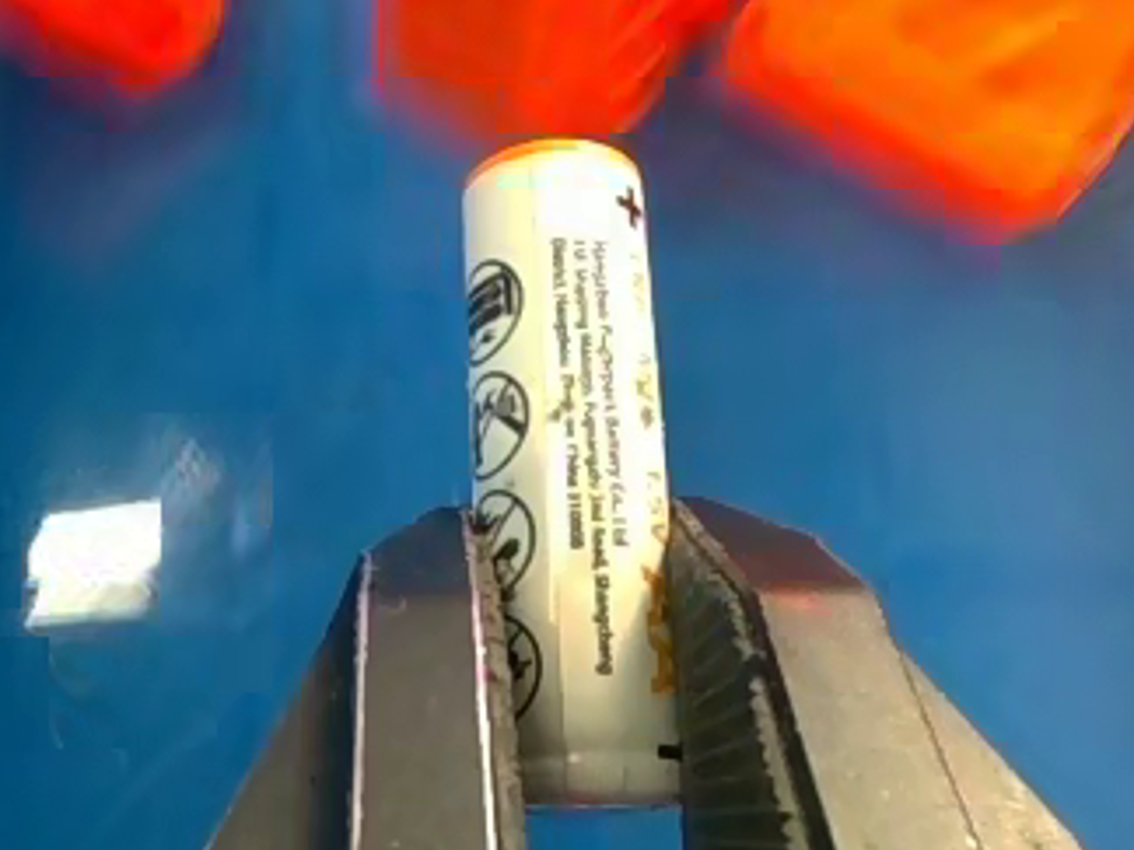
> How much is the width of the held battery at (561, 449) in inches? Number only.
0.5
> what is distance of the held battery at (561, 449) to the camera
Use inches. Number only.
4.0
